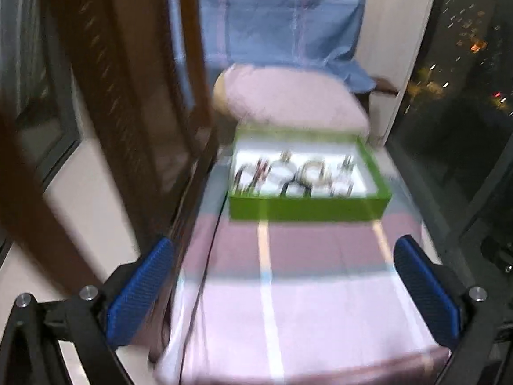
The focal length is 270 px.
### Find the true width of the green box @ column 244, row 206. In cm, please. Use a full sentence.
Measured across, the green box @ column 244, row 206 comes to 29.8 cm.

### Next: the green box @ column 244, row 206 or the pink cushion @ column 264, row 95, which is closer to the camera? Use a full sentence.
When the green box @ column 244, row 206 and the pink cushion @ column 264, row 95 are compared by distance to the camera, the closer is the green box.

